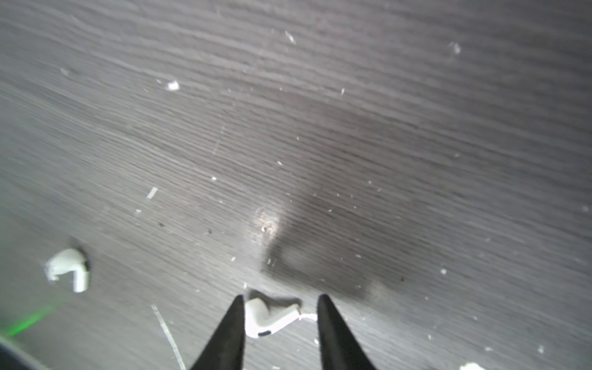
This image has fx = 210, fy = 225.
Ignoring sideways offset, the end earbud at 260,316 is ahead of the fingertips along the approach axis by 1.0 cm.
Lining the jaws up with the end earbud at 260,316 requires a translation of 1.1 cm left and 2.2 cm down.
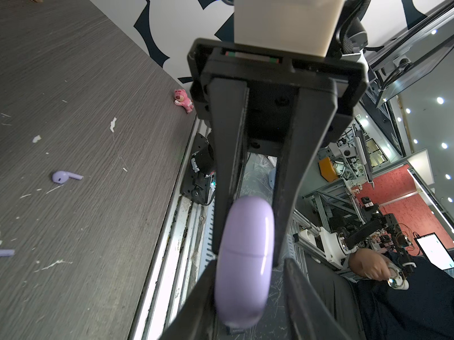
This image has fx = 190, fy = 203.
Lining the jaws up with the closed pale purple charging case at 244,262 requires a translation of 0.2 cm left and 3.1 cm up.
